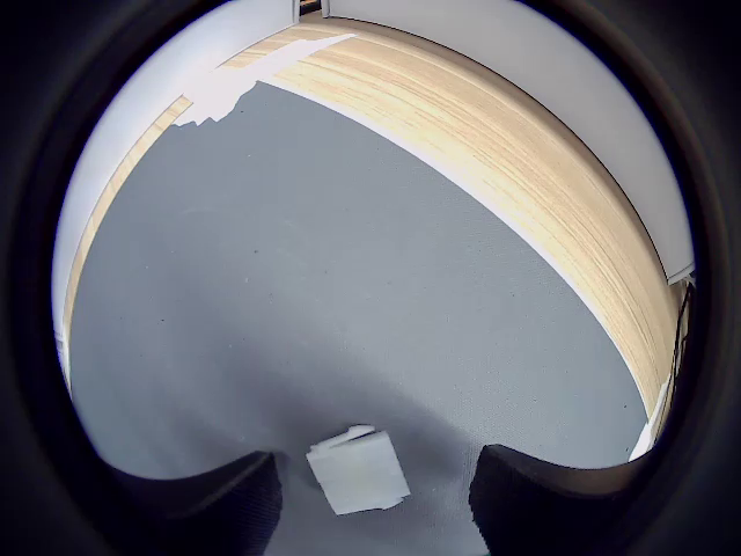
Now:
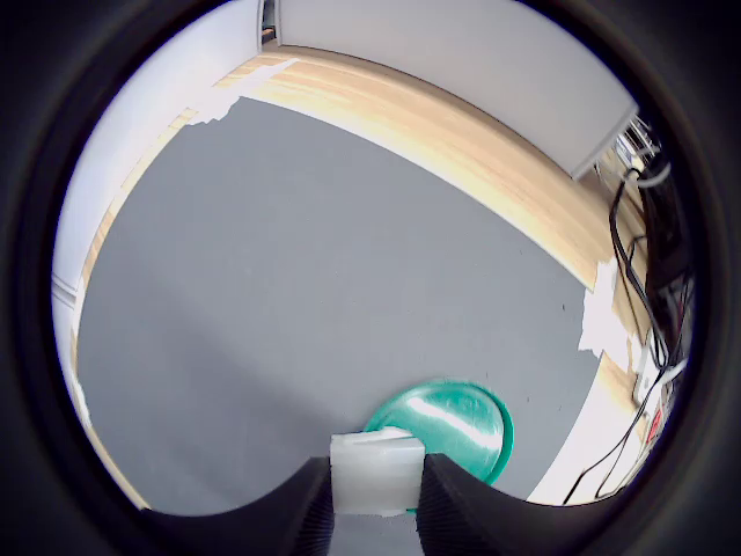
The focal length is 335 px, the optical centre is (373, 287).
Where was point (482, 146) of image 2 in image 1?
[618, 240]
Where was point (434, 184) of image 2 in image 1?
[576, 317]
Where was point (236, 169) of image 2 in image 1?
[237, 236]
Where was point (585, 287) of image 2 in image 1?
[646, 416]
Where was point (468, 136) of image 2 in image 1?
[606, 220]
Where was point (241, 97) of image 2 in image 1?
[258, 83]
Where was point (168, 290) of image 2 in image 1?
[151, 426]
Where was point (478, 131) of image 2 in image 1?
[613, 212]
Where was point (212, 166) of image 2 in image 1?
[195, 217]
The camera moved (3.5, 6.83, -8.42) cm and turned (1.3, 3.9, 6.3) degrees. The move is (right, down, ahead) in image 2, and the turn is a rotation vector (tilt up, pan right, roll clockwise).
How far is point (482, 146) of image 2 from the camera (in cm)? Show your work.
Match in image 1: (618, 240)
Lens distortion: too large to triangulate
Depth by eye ~ 20.4 cm
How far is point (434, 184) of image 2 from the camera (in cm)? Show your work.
Match in image 1: (576, 317)
Lens distortion: too large to triangulate
Depth by eye ~ 19.0 cm
